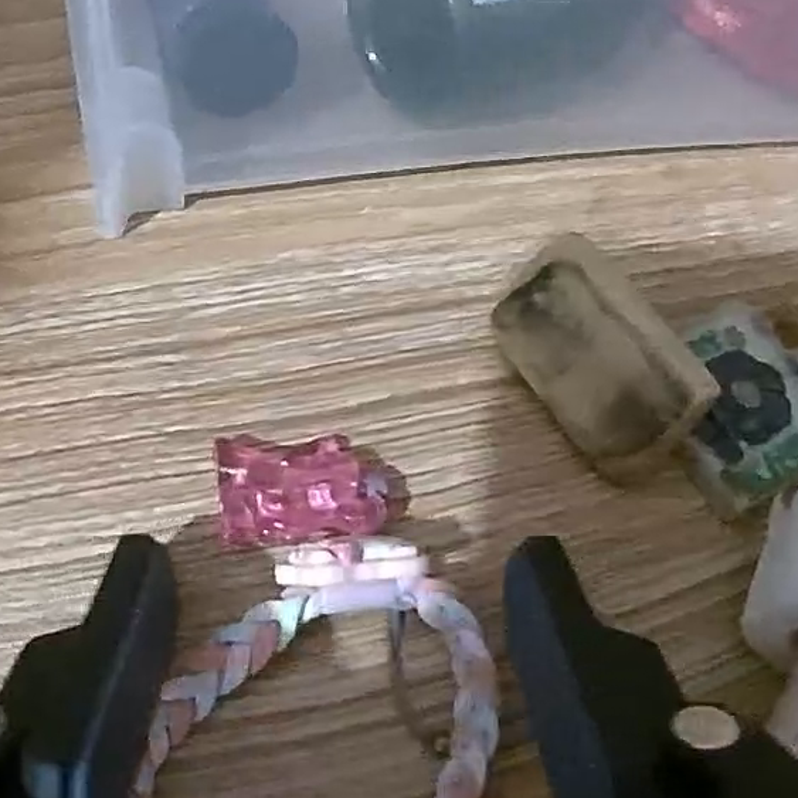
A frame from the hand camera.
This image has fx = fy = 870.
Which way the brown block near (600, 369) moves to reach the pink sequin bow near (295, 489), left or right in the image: left.
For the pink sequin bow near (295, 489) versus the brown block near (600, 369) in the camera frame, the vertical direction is down.
